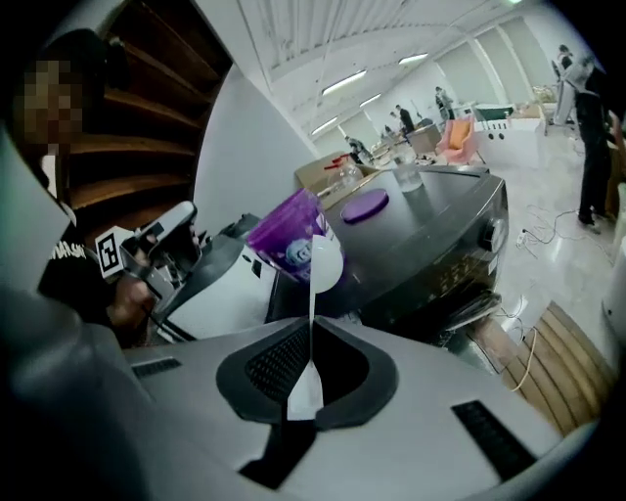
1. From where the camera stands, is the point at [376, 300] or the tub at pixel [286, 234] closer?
the point at [376, 300]
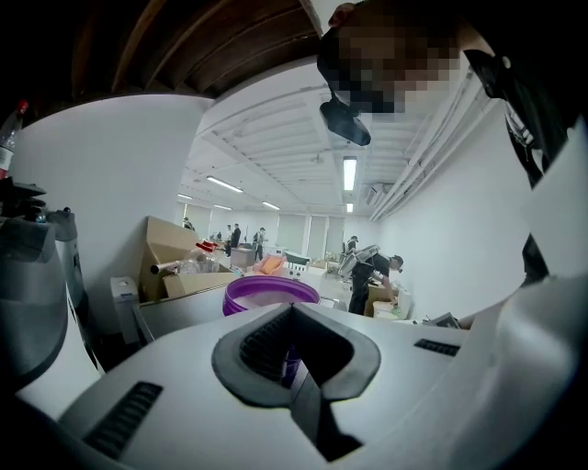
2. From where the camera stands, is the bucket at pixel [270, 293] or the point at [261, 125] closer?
the bucket at pixel [270, 293]
